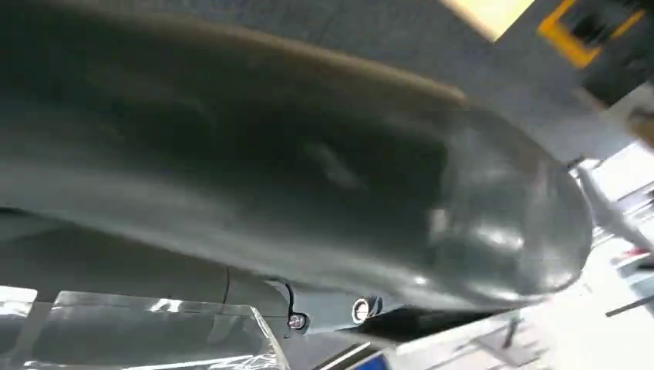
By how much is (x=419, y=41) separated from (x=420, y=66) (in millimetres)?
131

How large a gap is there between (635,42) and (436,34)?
48.04 inches

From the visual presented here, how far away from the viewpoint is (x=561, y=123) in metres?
2.17

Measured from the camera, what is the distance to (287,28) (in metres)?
1.16

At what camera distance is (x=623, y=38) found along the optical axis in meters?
1.68

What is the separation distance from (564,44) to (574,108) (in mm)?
701

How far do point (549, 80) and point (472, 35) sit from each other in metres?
0.70

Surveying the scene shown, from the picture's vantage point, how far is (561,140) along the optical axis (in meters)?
2.35

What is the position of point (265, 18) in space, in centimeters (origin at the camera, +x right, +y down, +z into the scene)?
(-20.7, -56.4, 111.1)

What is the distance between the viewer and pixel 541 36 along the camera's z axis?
1.52m

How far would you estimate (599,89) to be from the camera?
6.532ft

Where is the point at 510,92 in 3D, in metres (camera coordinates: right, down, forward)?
(0.987, -0.509, 1.784)

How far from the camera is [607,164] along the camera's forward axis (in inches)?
108.63

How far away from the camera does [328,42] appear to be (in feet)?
4.07

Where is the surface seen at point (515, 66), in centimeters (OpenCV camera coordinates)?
(92.7, -59.5, 163.1)

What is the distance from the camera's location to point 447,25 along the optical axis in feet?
4.37

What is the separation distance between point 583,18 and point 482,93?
0.51 m
